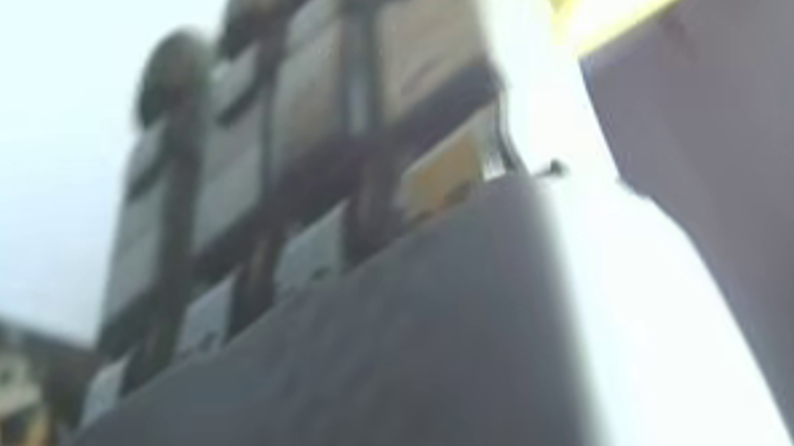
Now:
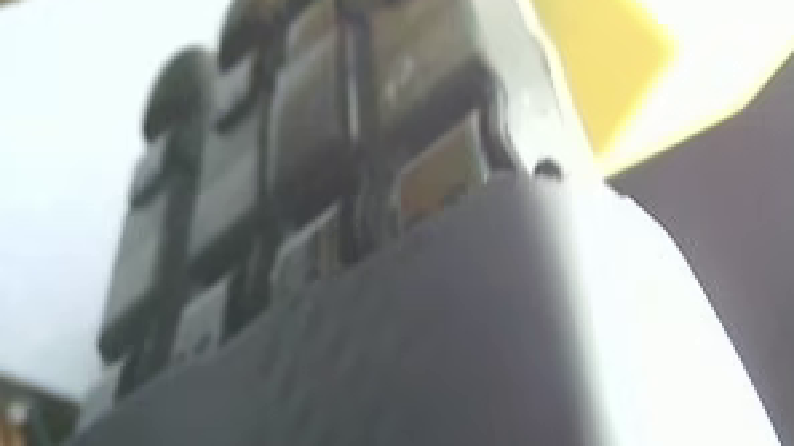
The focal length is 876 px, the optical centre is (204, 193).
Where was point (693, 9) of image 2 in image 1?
out of view
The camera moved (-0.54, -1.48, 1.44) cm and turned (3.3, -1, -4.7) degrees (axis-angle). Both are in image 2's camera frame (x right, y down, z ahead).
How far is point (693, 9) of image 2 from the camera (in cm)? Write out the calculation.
In image 1: out of view, so can't triangulate
Depth by eye: about 32.5 cm
